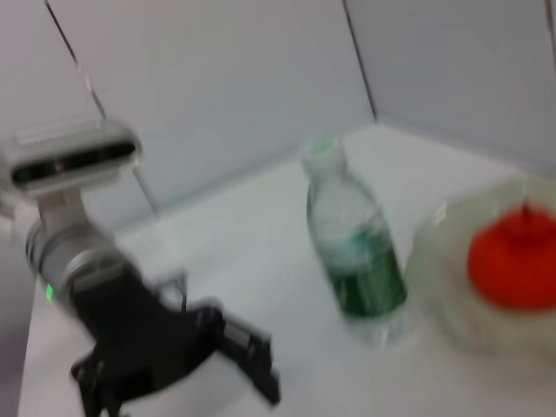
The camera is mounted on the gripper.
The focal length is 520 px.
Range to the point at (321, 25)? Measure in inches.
31.8 in

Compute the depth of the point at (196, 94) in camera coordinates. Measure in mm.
774 mm

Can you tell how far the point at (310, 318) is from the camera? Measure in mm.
481 mm

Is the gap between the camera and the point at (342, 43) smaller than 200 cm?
yep

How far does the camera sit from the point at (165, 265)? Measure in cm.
66.1 cm

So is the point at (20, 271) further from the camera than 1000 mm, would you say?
nope

